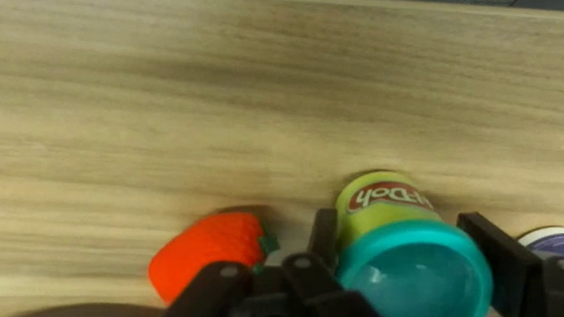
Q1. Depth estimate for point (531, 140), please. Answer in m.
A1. 0.182 m.

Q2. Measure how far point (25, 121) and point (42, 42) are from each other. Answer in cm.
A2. 3.1 cm.

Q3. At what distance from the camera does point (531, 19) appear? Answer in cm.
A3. 16.4 cm.

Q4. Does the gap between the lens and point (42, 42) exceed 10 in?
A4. No.

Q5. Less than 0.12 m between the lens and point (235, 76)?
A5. No.

